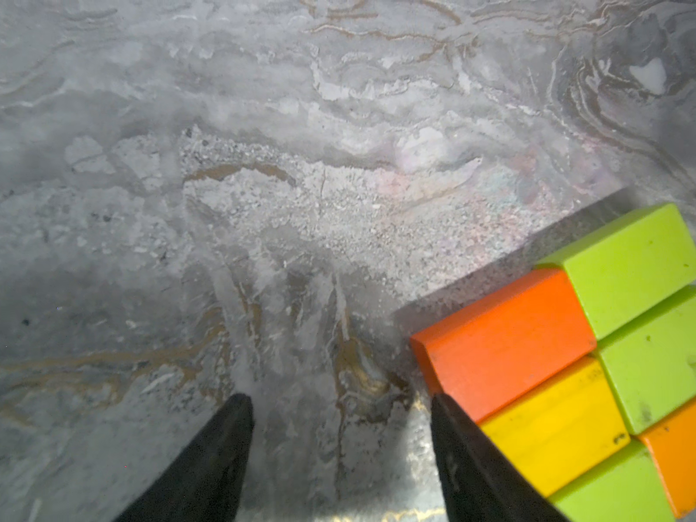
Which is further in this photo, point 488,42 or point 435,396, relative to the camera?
point 488,42

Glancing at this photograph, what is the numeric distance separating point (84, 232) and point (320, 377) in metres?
0.088

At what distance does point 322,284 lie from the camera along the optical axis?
0.338 ft

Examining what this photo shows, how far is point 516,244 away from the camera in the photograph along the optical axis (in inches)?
4.57

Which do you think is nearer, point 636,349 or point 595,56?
point 636,349

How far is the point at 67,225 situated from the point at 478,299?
143mm

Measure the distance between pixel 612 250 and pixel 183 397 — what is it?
0.155 meters

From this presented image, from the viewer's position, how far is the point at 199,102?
0.101m

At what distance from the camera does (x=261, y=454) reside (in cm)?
9.6

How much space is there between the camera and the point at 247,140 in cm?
10.3

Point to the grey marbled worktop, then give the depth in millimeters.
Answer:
(248, 180), 102 millimeters

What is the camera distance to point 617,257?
10.7 cm

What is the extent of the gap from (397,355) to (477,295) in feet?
0.123

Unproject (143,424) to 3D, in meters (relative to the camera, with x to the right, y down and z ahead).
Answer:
(-0.063, 0.047, 0.091)

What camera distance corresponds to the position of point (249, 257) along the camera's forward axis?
100 mm

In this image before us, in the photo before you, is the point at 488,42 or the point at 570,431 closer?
the point at 570,431

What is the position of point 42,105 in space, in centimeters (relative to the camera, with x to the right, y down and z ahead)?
(-10.2, -4.8, 9.3)

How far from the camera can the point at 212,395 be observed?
0.095m
